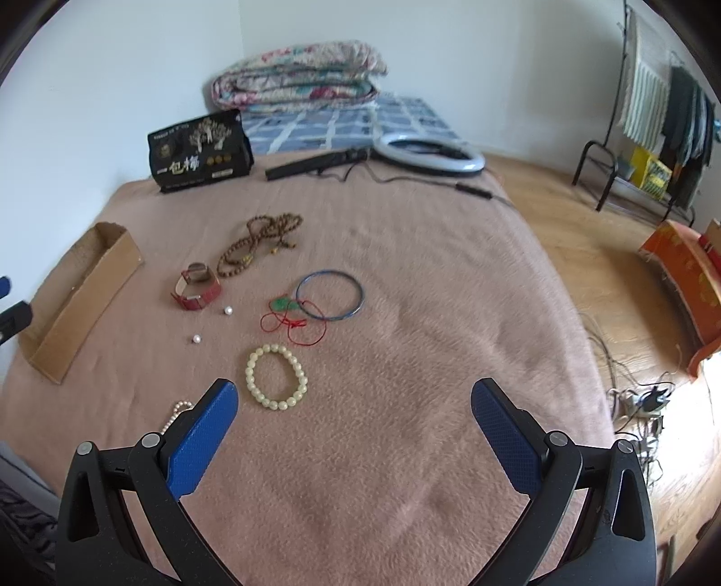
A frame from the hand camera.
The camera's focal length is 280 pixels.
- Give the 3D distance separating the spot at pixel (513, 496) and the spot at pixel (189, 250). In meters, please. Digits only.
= 0.484
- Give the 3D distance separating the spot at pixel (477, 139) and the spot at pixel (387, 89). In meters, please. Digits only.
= 0.643
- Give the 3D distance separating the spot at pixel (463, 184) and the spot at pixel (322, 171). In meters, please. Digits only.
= 0.271
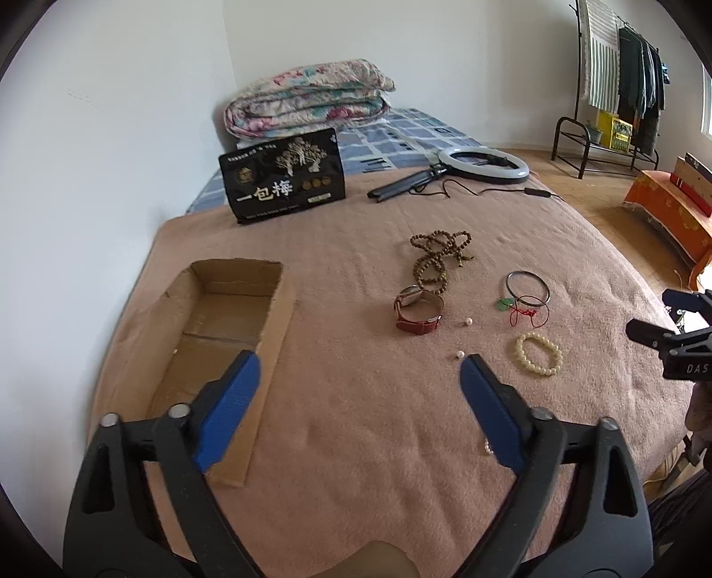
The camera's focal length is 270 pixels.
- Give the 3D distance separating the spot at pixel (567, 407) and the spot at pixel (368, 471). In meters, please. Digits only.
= 0.217
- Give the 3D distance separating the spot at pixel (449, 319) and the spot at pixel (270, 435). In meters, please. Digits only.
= 0.238
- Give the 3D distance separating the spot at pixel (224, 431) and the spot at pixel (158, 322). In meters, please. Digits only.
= 0.306
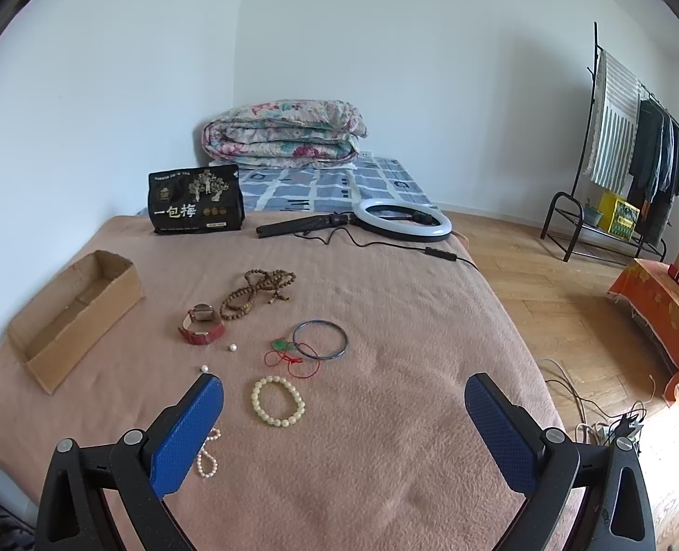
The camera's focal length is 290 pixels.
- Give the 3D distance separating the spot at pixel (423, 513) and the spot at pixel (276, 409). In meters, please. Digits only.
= 0.183
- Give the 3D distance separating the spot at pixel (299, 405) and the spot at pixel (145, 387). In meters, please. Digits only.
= 0.193
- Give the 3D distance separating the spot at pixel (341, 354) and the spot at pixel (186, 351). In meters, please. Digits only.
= 0.202
